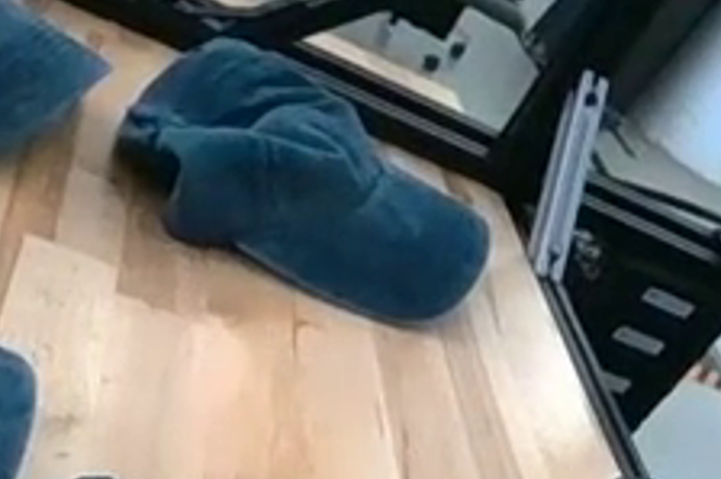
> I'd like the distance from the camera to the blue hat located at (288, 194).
52.1 cm
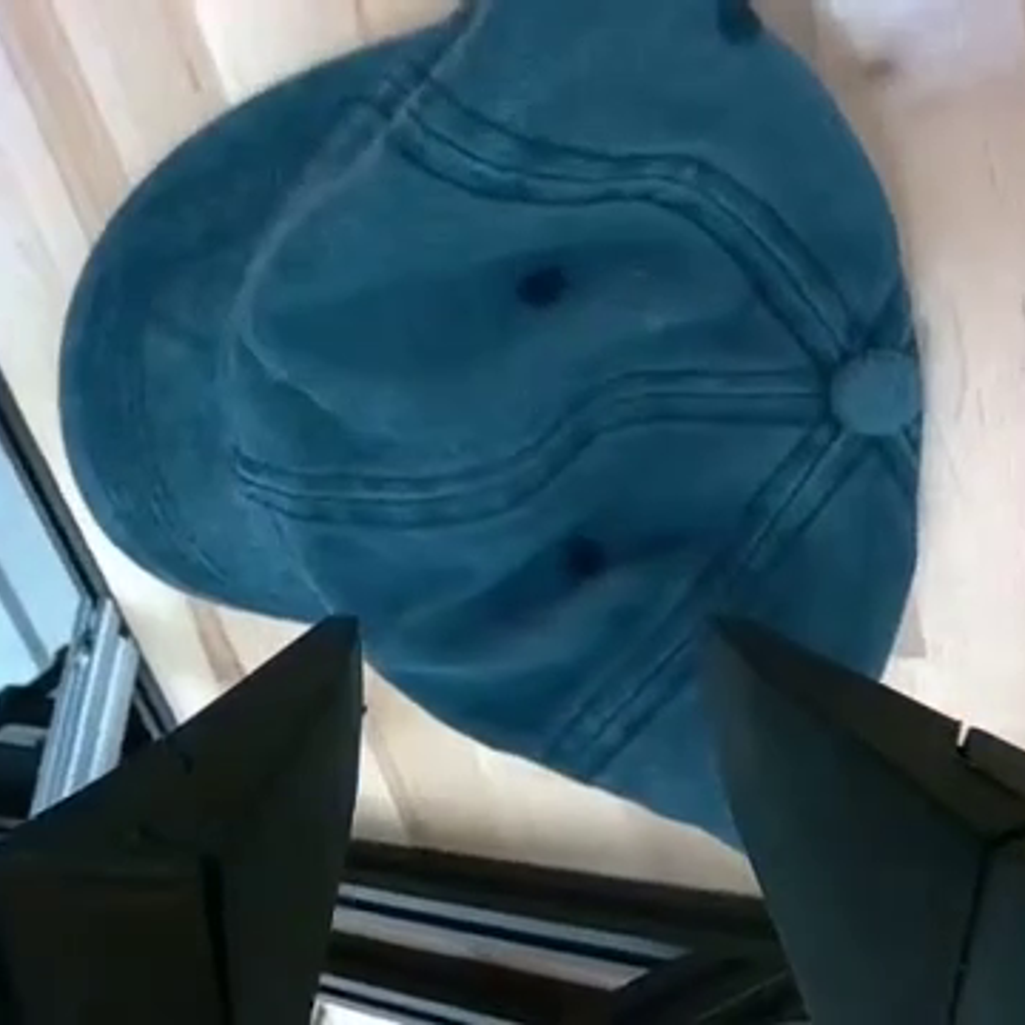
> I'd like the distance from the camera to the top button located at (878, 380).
17.1 cm
